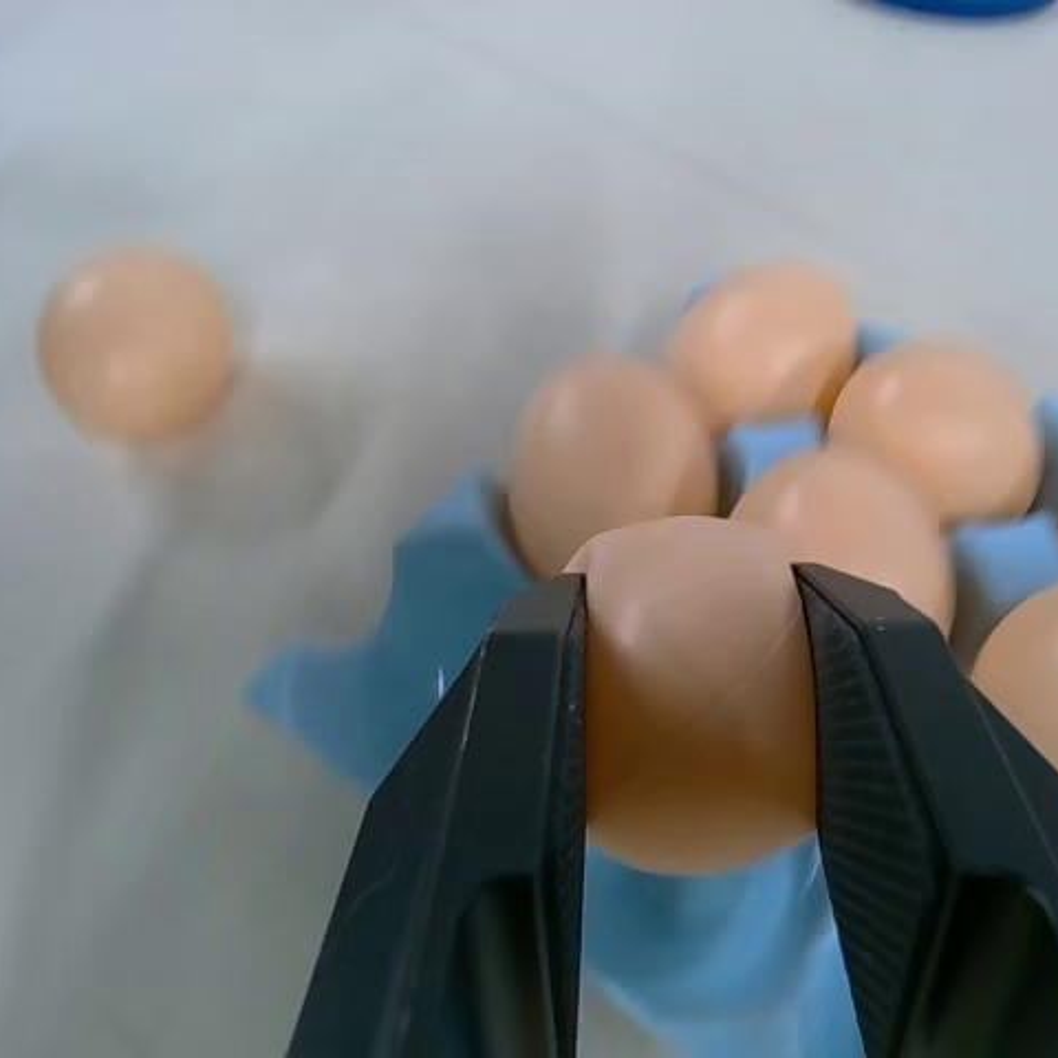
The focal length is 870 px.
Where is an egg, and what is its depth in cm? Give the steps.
Location: (697, 640)
Edges: (685, 520), (709, 871)
Size in pixels = √((709 − 685)² + (871 − 520)²) = 352 px
True size ≈ 3.9 cm
Depth = focal length × true size / size in pixels = 870 × 3.9 / 352 = 9.6 cm
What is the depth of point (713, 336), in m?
0.20
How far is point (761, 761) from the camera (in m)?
0.09
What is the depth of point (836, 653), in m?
0.08
